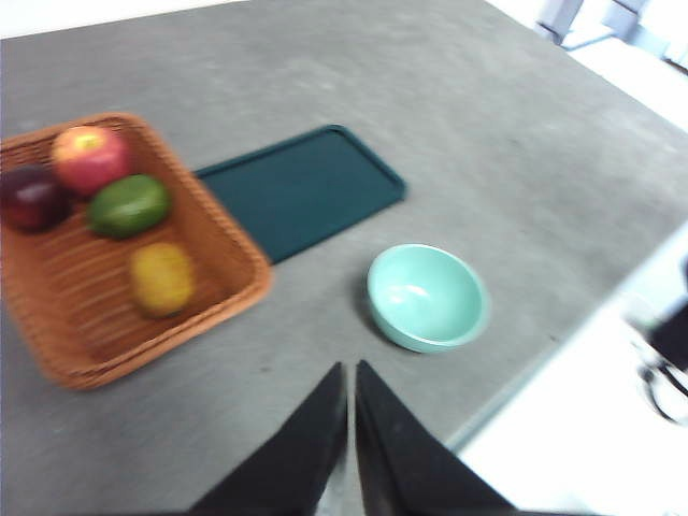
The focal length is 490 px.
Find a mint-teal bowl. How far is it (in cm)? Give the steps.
Pixel: (427, 298)
Edges: (367, 298), (487, 298)
Size in pixels = 487 − 367 = 120 px
Real size ≈ 12.0 cm
Distance from the camera = focal length × real size ÷ size in pixels = 490 × 12.0 ÷ 120 = 49.0 cm
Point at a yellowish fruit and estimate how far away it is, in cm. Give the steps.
Pixel: (162, 277)
Edges: (158, 243), (169, 315)
Size in pixels = √((169 − 158)² + (315 − 243)²) = 73 px
Real size ≈ 6.8 cm
Distance from the camera = focal length × real size ÷ size in pixels = 490 × 6.8 ÷ 73 = 45.6 cm
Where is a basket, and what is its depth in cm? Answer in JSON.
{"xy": [65, 334], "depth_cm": 41.8}
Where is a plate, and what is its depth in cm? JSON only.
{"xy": [302, 190], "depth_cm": 61.3}
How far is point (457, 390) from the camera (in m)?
0.485
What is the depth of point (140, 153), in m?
0.544
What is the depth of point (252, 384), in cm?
44.7
